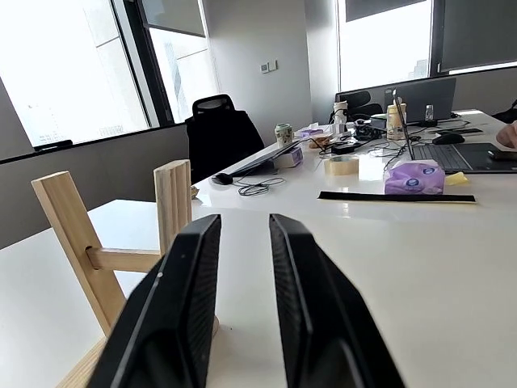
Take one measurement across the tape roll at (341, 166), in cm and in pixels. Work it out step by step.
Real size ≈ 10.0 cm
Edge pixels: (324, 165), (358, 165)
Size in pixels = 358 − 324 = 34 px
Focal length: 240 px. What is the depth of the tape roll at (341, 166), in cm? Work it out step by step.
Depth = focal length × real size / size in pixels = 240 × 10.0 / 34 = 70.6 cm
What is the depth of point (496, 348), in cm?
22.5
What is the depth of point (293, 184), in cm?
73.8
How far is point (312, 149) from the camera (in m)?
1.105
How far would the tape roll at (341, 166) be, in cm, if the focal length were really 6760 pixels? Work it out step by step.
Depth = focal length × real size / size in pixels = 6760 × 10.0 / 34 = 1988.2 cm
